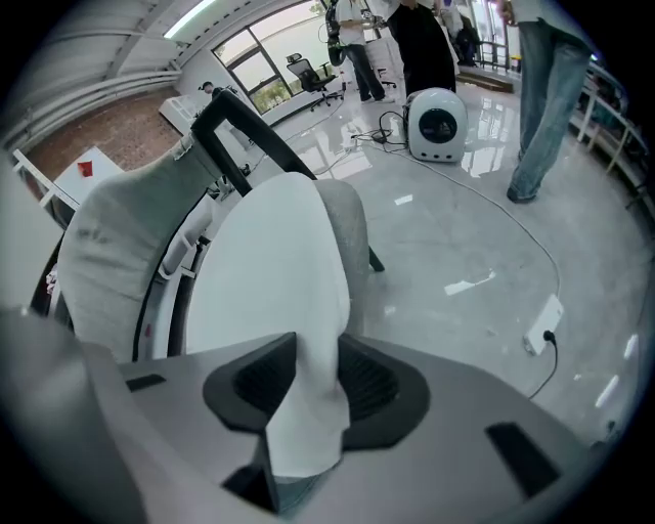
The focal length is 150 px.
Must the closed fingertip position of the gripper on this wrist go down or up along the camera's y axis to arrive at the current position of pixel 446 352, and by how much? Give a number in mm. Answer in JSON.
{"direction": "down", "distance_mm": 231}

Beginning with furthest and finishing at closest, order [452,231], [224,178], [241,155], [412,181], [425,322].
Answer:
1. [241,155]
2. [224,178]
3. [412,181]
4. [452,231]
5. [425,322]

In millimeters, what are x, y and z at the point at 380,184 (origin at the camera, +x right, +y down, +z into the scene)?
(319, -411, 741)

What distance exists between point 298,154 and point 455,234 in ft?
4.985

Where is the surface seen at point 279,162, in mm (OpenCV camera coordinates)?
(-69, -169, 231)

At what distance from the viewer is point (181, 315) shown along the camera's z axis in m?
1.094

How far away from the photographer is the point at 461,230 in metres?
0.476

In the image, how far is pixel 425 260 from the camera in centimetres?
50.3

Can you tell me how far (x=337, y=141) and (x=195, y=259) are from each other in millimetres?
1748

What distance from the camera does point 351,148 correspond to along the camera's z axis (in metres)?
1.001

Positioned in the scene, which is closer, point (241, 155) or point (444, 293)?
point (444, 293)

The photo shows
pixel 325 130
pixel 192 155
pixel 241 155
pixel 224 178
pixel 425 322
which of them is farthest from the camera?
pixel 241 155

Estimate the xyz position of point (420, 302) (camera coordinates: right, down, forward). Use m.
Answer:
(0.338, 0.139, 0.459)

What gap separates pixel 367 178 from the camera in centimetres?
79.8

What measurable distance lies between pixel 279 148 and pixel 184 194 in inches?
8.99

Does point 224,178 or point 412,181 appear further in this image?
point 224,178

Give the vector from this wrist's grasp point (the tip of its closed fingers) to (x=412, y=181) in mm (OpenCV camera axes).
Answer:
(476, -459, 553)

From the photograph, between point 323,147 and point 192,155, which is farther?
point 323,147

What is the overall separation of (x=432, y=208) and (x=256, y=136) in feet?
2.287

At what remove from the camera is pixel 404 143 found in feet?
2.376

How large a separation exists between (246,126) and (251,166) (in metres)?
2.160

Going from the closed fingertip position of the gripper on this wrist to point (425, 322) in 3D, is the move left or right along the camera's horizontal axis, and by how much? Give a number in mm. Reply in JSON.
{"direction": "right", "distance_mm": 349}

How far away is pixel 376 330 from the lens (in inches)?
19.10

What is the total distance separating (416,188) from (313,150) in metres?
1.052

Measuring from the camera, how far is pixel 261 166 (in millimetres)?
1655

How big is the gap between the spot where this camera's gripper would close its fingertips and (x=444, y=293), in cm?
53.8

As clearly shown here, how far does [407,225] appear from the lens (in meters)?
0.587
